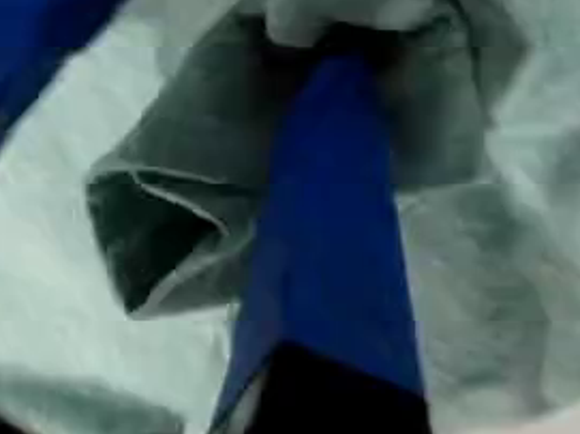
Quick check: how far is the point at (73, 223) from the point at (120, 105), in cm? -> I get 3.6 cm.
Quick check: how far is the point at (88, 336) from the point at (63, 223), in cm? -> I get 3.0 cm.
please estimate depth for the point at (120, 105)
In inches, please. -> Somewhere near 8.0 in.
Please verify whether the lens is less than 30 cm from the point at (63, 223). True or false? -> true
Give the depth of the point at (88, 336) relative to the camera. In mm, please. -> About 242 mm.
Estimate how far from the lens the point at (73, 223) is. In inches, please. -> Maybe 8.9 in.
